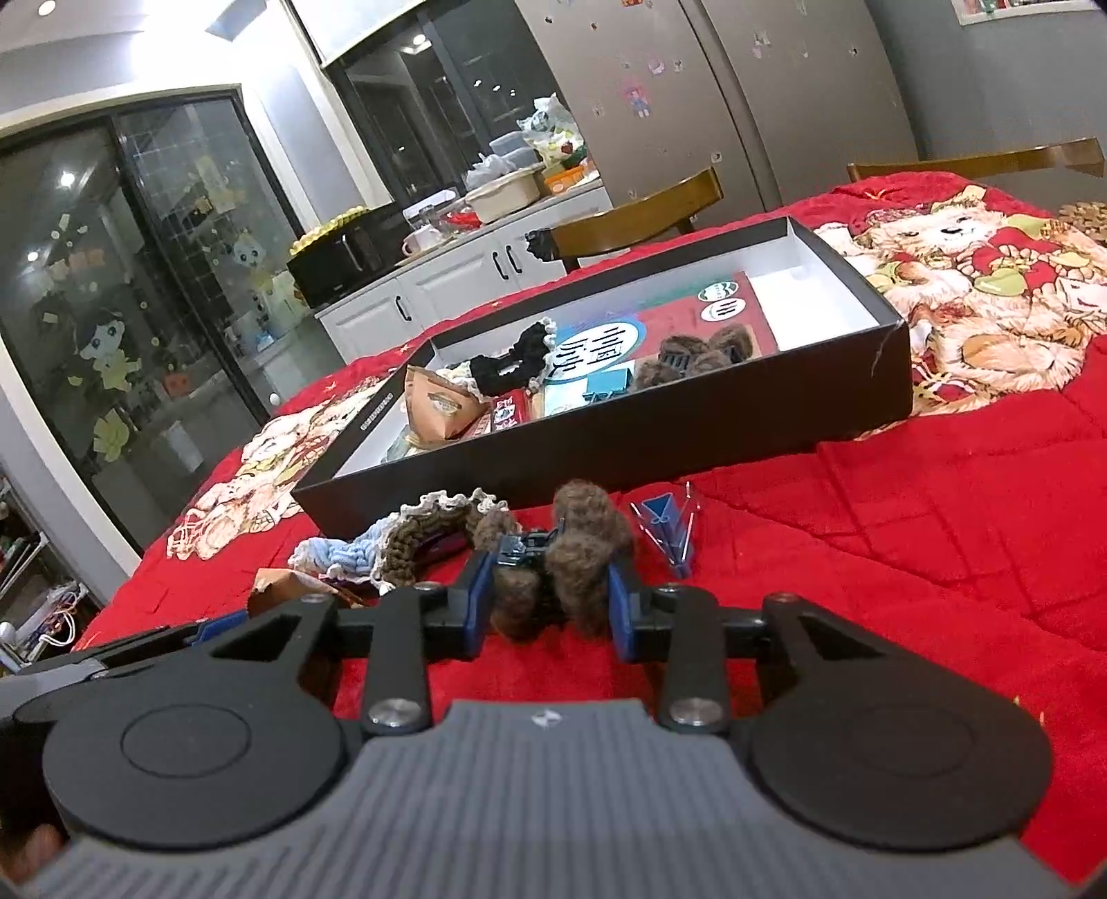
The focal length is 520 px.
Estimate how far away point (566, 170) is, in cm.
174.8
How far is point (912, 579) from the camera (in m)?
0.119
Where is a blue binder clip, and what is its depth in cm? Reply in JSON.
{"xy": [666, 523], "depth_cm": 16.2}
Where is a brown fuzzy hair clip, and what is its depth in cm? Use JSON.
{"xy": [562, 588], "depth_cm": 13.4}
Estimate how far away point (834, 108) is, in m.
1.003
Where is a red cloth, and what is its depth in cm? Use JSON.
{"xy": [955, 535], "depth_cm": 12.1}
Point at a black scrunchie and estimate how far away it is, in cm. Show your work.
Pixel: (497, 375)
Edge pixels: (476, 384), (546, 346)
Span in the image = sqrt((546 - 476)^2 + (384 - 346)^2) = 80 px
Physical span ≈ 5.3 cm
Depth = focal length * physical span / span in the image = 520 * 5.3 / 80 = 34.5 cm
